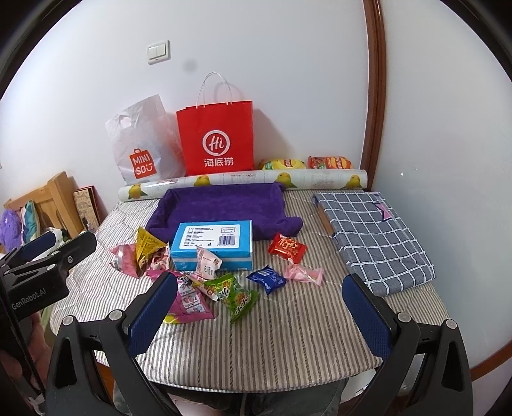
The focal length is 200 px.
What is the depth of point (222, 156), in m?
0.590
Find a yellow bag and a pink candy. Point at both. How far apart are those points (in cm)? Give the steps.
Yellow bag: pixel (146, 246), depth ≈ 36.0 cm
Pink candy: pixel (304, 273), depth ≈ 34.0 cm
Offset across the image ≈ 31.9 cm
Depth offset = 36.0 − 34.0 = 2.0 cm
Distance = √(offset across the image² + depth offset²) = √(31.9² + 2.0²) = 32.0 cm
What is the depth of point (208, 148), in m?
0.572
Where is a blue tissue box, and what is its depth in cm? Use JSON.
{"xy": [213, 248], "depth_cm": 34.4}
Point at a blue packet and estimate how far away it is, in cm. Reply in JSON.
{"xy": [267, 279], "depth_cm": 33.6}
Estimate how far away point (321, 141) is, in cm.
70.1
